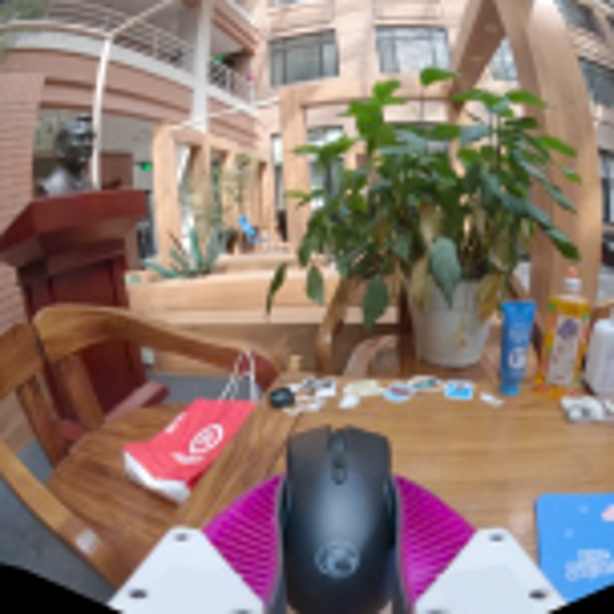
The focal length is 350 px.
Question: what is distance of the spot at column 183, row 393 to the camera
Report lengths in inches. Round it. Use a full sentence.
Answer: The z-distance from the camera to the spot at column 183, row 393 is 70 in.

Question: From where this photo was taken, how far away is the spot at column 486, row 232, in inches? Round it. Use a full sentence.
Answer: Looking through the camera, the spot at column 486, row 232 is about 34 in away.

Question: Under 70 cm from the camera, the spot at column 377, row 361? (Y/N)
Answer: N.

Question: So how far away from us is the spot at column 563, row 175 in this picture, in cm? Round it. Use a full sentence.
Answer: Looking through the camera, the spot at column 563, row 175 is about 122 cm away.

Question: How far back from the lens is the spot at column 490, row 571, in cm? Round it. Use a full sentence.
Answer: The spot at column 490, row 571 appears at a camera distance of 7 cm.

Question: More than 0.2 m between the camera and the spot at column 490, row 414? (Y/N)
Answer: Y.

